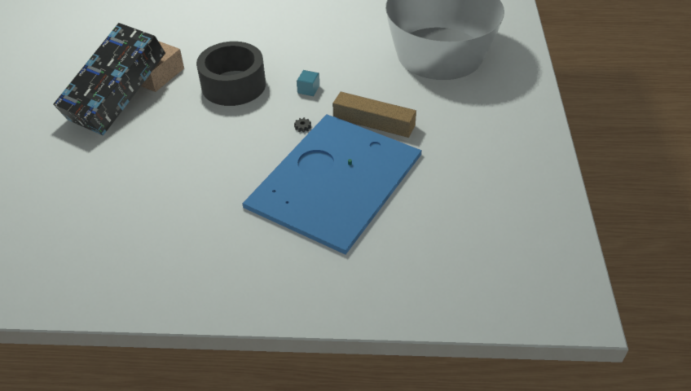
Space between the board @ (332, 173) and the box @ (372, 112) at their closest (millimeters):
4 millimetres
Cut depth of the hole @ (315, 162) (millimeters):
5 millimetres
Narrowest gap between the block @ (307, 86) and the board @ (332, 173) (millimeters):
54 millimetres
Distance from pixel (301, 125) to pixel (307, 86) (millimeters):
79 millimetres
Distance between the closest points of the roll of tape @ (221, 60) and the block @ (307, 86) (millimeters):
53 millimetres
